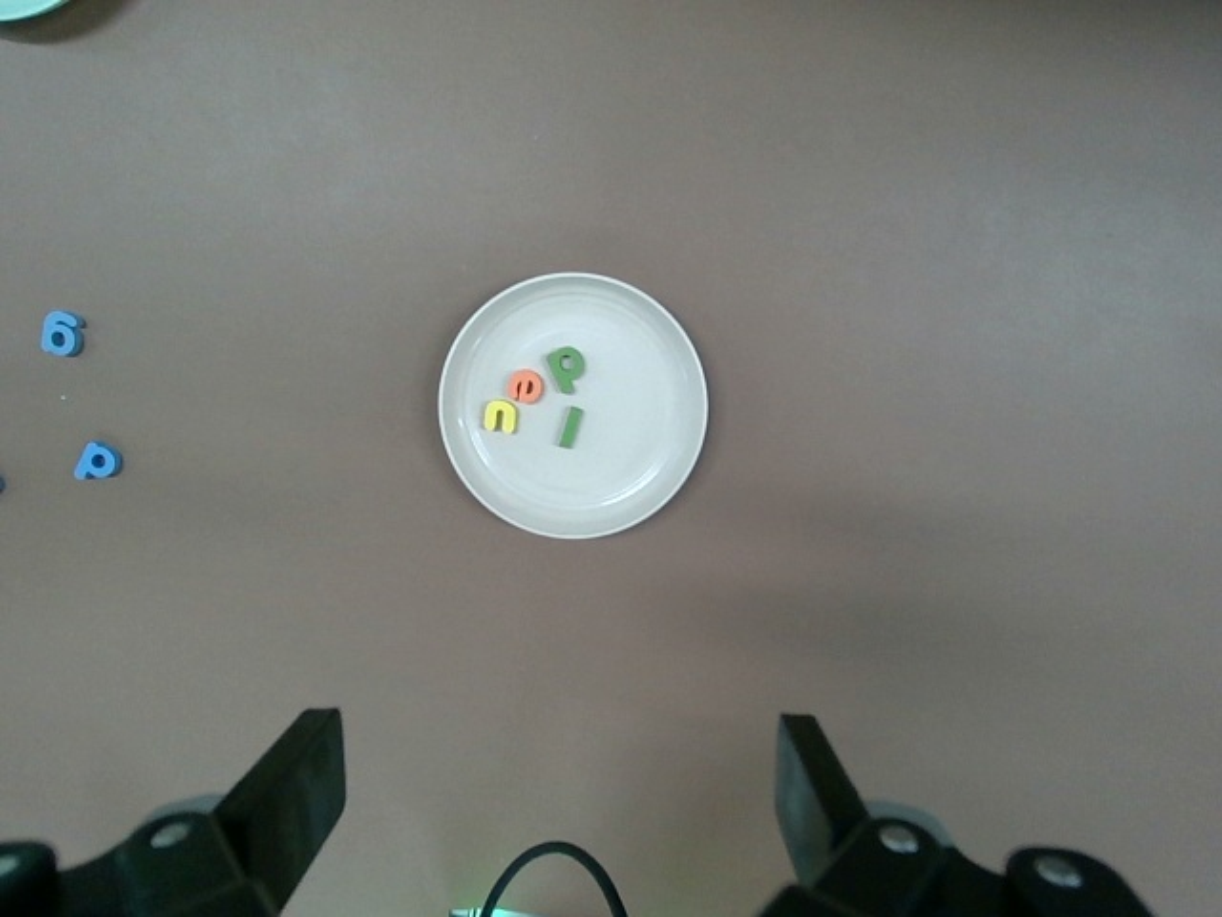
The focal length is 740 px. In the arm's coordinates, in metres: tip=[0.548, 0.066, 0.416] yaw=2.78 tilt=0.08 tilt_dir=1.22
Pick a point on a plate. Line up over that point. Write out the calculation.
Plate: at (579, 463)
Where the gripper would land: (595, 433)
Error right in the picture ≈ -0.013 m
Error up in the picture ≈ -0.023 m
Picture right, in the arm's axes = (cos(yaw), sin(yaw)) = (cos(2.78), sin(2.78)) = (-0.935, 0.354)
Picture up, in the arm's axes = (-sin(yaw), cos(yaw)) = (-0.354, -0.935)
Move = error right * picture right + error up * picture up = -0.013 * (-0.935, 0.354) + (-0.023) * (-0.354, -0.935) = (0.020, 0.017) m
Goal = tip + move = (0.548, 0.066) + (0.020, 0.017) = (0.568, 0.083) m
Length of the move = sqrt(0.020^2 + 0.017^2) = 0.026 m
Lined up to begin with (within 0.02 m)? 0.026 >= 0.02, so no
